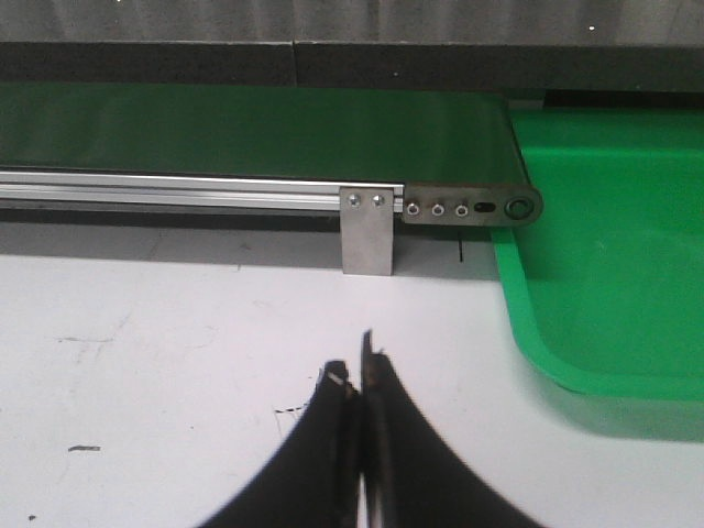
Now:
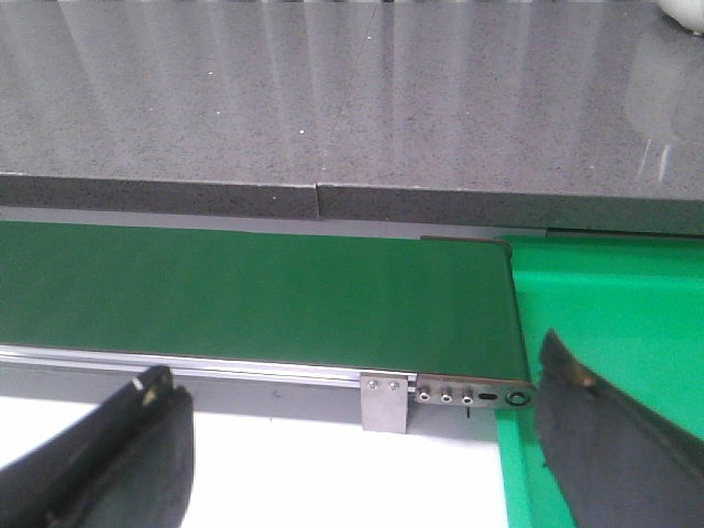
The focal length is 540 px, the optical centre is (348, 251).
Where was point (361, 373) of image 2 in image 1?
[340, 187]
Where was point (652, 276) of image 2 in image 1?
[658, 145]
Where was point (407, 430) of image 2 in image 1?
[393, 272]
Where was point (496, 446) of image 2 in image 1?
[496, 282]
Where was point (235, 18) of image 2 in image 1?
out of view
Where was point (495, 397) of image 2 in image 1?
[493, 208]
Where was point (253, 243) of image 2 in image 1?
[222, 92]
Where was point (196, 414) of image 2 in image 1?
[151, 264]
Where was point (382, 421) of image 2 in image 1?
[365, 258]
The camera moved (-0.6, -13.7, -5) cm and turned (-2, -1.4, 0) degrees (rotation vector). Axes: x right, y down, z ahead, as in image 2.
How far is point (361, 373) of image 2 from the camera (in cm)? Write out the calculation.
Match in image 1: (340, 187)
Lens distortion: small
With the camera's turn undone = (340, 187) rotated by (2, 1.4, 0) degrees = (353, 168)
Disparity in y = 168 - 373 = -205 px
Pixels from centre = 168 - 251 = -83 px
Depth = (focal length × move down - pixels from centre × move ahead) / disparity = (540 × (-13.7) - (-83) × (-5)) / (-205) = (-7398 - 415) / (-205) = -7813 / (-205) = 38.1 cm
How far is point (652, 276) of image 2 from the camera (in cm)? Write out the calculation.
Match in image 1: (658, 145)
Lens distortion: small
With the camera's turn undone = (658, 145) rotated by (2, 1.4, 0) degrees = (678, 124)
Disparity in y = 124 - 276 = -152 px
Pixels from centre = 124 - 251 = -127 px
Depth = (focal length × move down - pixels from centre × move ahead) / disparity = (540 × (-13.7) - (-127) × (-5)) / (-152) = (-7398 - 635) / (-152) = -8033 / (-152) = 52.8 cm
